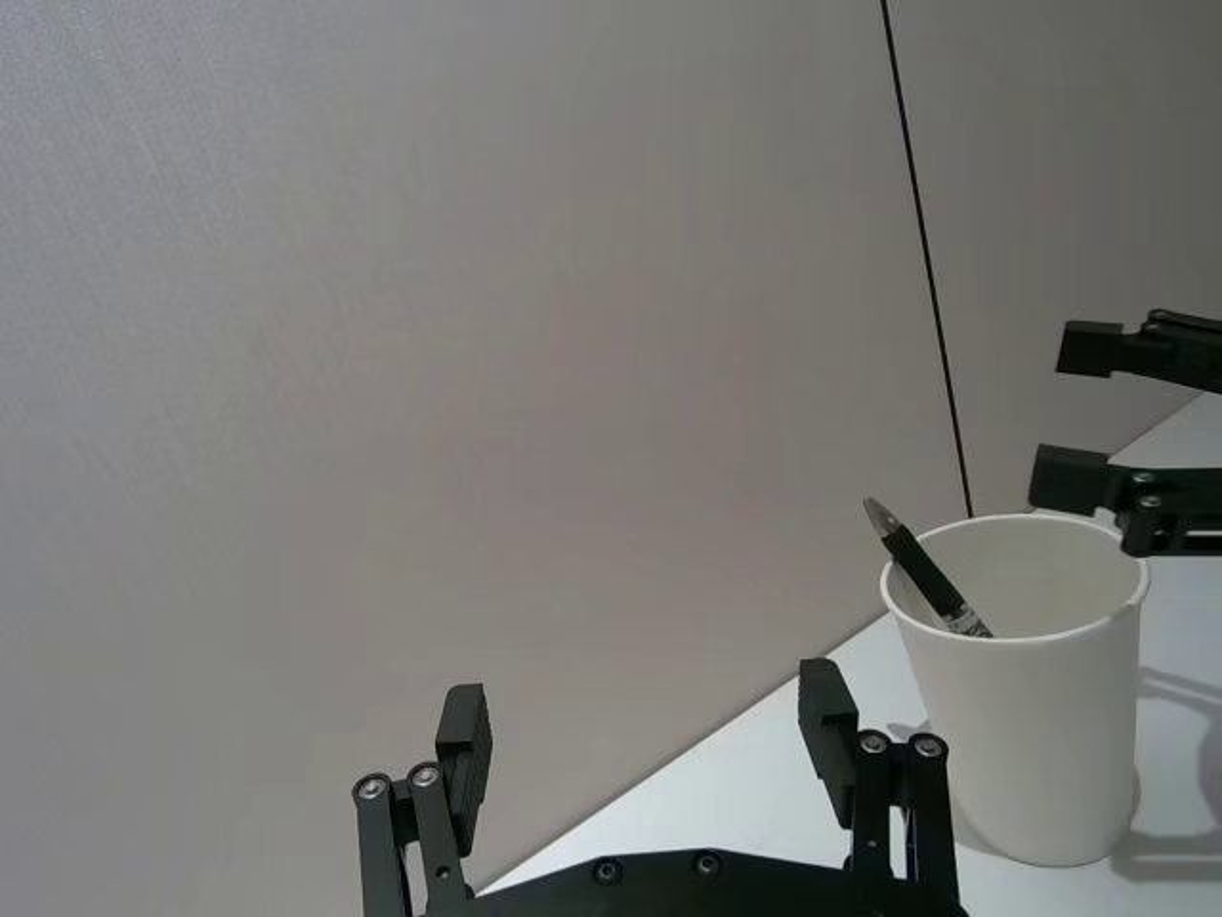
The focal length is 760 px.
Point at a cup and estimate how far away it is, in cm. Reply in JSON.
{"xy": [1024, 700], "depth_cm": 25.2}
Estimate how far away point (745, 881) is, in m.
0.112
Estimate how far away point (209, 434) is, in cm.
28.1
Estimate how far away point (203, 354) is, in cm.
27.7
